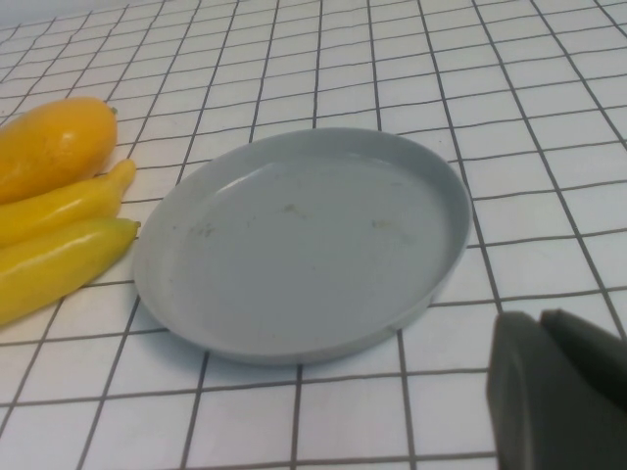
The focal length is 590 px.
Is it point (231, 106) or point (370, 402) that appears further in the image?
point (231, 106)

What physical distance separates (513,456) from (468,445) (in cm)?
15.5

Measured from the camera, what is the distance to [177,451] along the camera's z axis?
0.27m

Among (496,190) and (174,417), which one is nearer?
(174,417)

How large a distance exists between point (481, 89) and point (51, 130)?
0.31 metres

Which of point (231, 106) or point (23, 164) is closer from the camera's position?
point (23, 164)

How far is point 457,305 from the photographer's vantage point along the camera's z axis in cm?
30.4

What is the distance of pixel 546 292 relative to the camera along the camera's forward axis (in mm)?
301

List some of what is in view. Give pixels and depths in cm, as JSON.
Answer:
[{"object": "yellow-orange fruit", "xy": [54, 147], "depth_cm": 40.5}]

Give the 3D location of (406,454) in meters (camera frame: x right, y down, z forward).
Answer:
(0.040, 0.087, 0.251)

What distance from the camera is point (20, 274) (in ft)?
1.09

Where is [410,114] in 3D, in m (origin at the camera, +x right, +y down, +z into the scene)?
(0.075, -0.100, 0.444)

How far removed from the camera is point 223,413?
282 mm

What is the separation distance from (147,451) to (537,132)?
0.31m

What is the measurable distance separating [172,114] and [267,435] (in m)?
0.33

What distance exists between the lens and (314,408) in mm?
275

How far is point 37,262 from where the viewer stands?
33.9cm

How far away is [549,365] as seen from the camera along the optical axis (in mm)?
93
